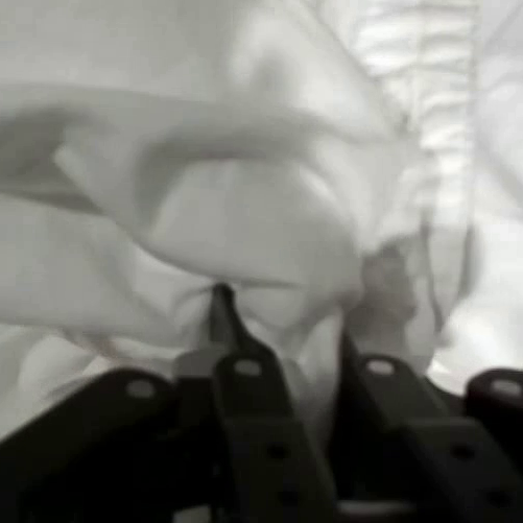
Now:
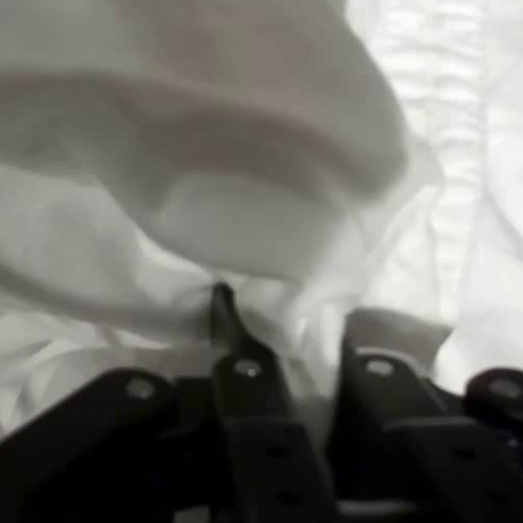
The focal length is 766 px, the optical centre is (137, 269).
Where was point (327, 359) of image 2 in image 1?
moved
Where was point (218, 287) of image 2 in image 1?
moved
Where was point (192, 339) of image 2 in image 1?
moved
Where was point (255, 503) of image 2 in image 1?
on the gripper
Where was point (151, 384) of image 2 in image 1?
on the gripper
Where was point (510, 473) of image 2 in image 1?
on the gripper
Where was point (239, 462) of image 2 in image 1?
on the gripper
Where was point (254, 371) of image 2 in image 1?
on the gripper
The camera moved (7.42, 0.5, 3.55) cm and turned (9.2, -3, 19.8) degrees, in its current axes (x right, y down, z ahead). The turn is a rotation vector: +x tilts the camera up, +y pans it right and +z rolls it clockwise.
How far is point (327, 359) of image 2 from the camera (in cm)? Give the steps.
Same point in image 1: it moved, so can't triangulate
Estimated depth ≈ 13.4 cm
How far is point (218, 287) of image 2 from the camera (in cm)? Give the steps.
Same point in image 1: it moved, so can't triangulate
Estimated depth ≈ 14.9 cm
